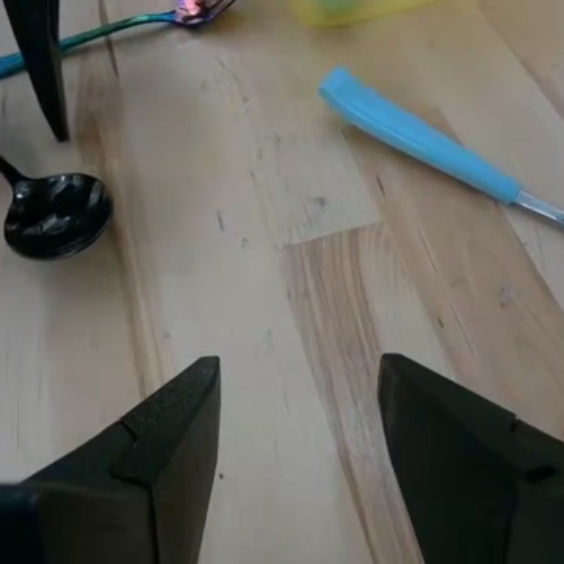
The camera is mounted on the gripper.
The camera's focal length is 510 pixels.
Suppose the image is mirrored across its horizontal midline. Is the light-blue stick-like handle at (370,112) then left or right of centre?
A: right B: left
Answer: A
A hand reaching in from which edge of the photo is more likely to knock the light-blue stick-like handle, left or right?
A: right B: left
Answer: A
